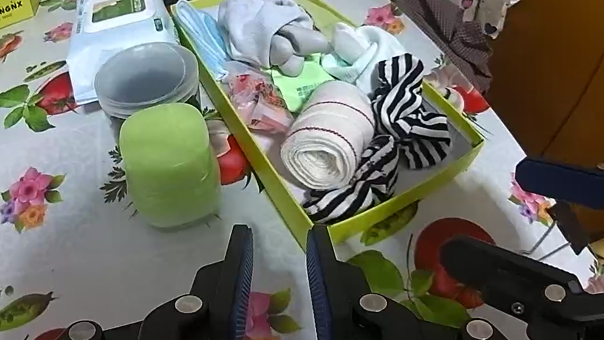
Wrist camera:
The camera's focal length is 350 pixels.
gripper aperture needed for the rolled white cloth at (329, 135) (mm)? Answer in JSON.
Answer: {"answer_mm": 44}
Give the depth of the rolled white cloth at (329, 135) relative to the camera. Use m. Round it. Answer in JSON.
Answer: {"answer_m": 0.19}
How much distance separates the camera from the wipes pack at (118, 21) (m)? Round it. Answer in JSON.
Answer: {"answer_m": 0.25}
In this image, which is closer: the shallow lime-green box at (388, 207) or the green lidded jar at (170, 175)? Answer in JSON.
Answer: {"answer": "green lidded jar"}
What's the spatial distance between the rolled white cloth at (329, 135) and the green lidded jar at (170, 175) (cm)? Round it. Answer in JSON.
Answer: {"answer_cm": 9}
